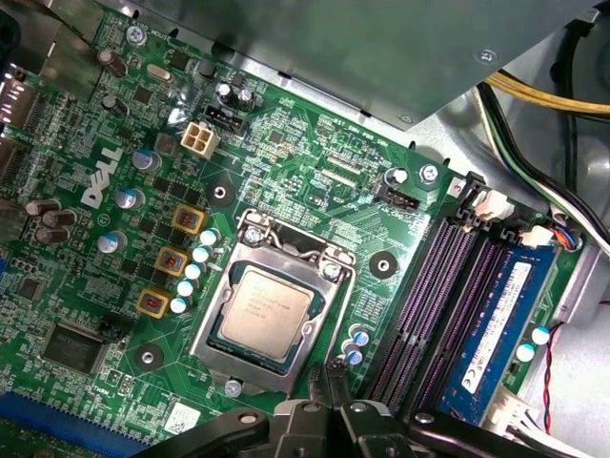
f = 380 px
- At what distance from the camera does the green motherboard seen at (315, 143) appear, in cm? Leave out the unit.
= 15.9
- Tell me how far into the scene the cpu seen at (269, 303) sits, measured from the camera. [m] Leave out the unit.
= 0.154
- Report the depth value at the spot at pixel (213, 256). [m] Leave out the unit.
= 0.156
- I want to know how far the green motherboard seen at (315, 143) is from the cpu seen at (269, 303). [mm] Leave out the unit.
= 69
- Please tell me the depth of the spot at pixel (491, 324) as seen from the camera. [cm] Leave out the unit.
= 14.8
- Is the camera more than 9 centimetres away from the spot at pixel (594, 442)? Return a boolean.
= true
